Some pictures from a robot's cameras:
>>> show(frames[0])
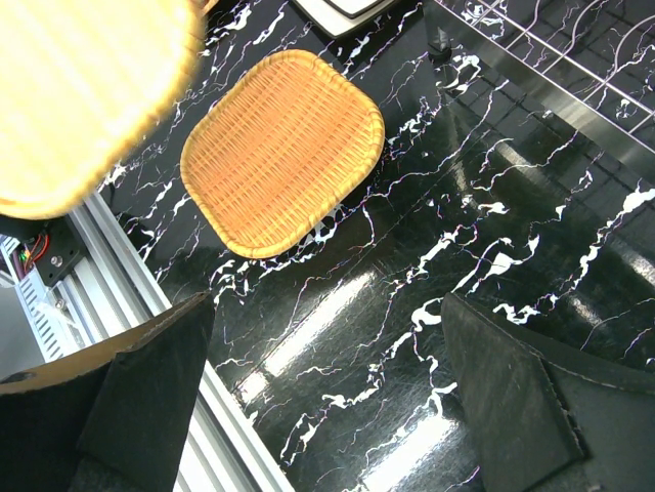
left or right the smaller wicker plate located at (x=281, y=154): Left.
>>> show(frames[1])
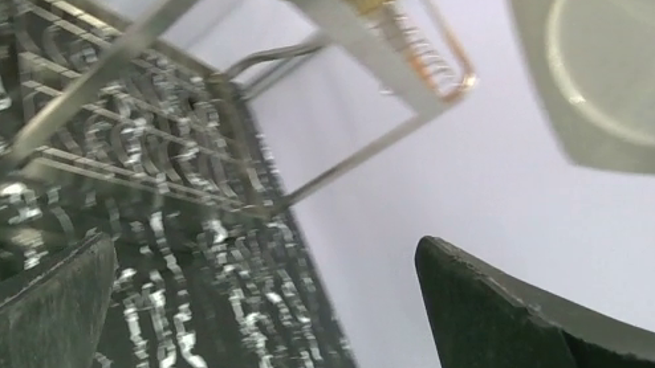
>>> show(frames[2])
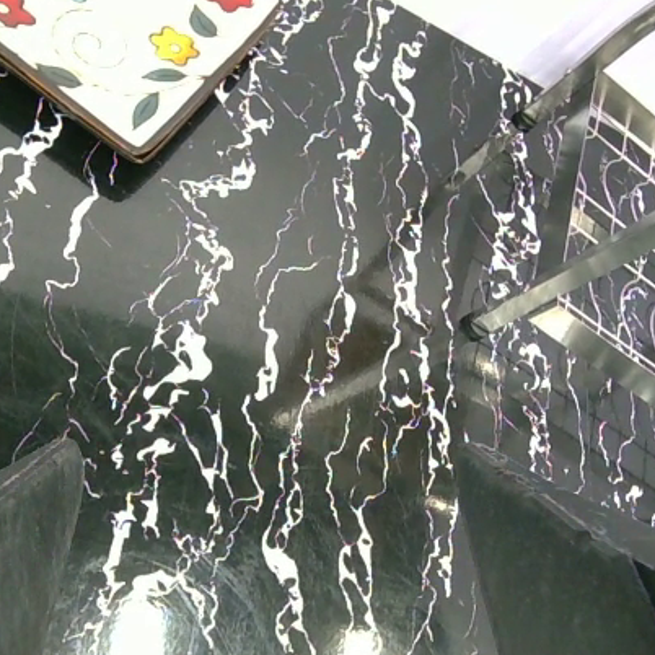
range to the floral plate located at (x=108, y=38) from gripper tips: 38.3 centimetres.
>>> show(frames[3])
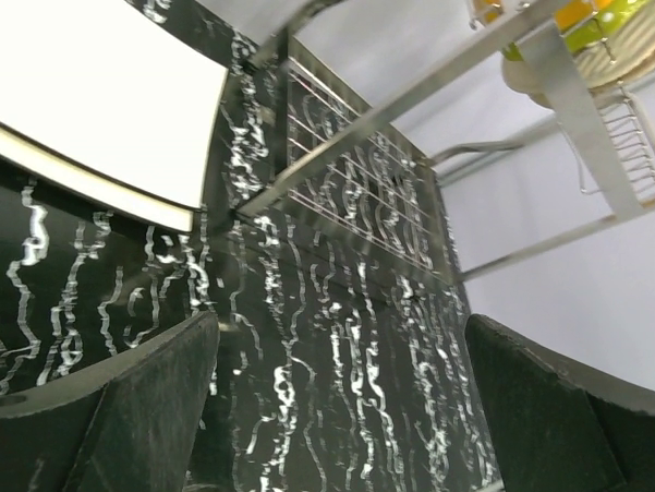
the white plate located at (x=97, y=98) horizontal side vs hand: Left.
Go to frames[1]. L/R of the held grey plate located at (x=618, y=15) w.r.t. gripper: Right.
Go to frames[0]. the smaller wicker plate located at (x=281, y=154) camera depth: 41.9 centimetres.
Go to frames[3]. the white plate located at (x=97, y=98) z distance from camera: 38.1 centimetres.
